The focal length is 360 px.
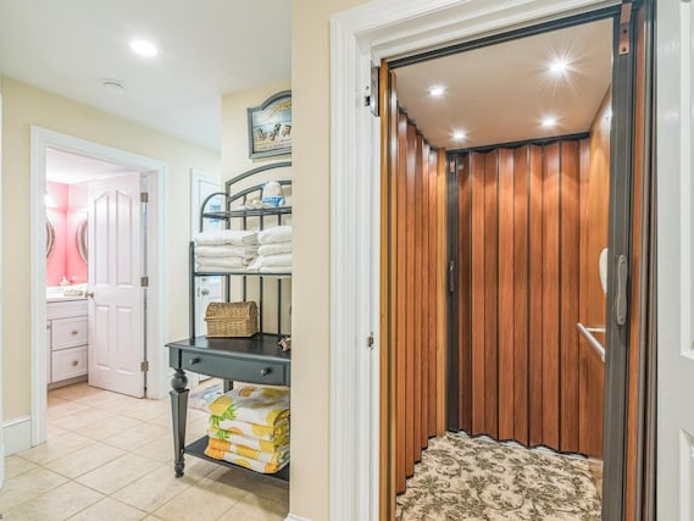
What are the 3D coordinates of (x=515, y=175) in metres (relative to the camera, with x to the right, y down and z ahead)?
(1.20, -0.61, 2.50)

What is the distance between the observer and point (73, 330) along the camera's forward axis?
3961mm

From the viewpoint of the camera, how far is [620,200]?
1123 mm

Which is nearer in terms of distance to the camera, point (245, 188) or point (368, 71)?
point (368, 71)

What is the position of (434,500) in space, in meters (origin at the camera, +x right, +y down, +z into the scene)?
(0.47, 1.28, 1.89)

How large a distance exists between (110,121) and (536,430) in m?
4.12

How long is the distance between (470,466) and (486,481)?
0.53 ft

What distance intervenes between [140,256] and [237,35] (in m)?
2.34

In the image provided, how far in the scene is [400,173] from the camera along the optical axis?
174 cm

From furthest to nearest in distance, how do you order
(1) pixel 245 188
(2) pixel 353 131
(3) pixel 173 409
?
(1) pixel 245 188, (3) pixel 173 409, (2) pixel 353 131

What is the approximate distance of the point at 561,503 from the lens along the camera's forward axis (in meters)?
1.84

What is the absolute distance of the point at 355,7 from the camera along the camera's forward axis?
53.4 inches

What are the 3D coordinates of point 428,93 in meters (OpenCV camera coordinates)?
(0.43, -0.88, 1.86)

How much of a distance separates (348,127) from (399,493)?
1.89 metres

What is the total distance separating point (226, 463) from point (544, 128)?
2730 millimetres

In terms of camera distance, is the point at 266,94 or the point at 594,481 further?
the point at 266,94

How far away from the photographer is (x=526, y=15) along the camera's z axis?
3.78 ft

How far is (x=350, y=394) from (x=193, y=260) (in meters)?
1.45

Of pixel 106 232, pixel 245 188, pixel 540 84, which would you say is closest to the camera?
pixel 540 84

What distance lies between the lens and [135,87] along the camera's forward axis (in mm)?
2636

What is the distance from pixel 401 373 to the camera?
6.16ft

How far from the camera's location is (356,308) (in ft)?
4.56

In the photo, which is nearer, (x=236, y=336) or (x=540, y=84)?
(x=540, y=84)
